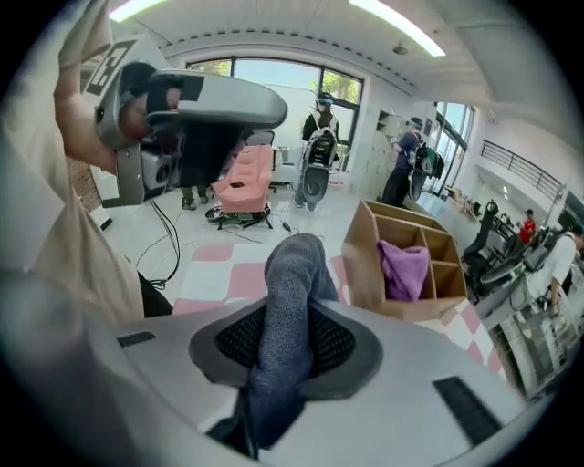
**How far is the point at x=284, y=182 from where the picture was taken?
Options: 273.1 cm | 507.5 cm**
273.1 cm

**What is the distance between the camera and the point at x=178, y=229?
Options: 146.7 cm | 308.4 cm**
146.7 cm

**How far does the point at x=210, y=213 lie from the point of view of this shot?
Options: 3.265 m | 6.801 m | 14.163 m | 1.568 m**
1.568 m

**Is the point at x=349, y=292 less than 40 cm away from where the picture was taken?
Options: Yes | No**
Yes

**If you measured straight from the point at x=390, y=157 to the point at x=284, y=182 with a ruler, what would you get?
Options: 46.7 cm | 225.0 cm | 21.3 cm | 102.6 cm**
225.0 cm

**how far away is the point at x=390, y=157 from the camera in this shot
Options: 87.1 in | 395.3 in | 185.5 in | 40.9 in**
87.1 in

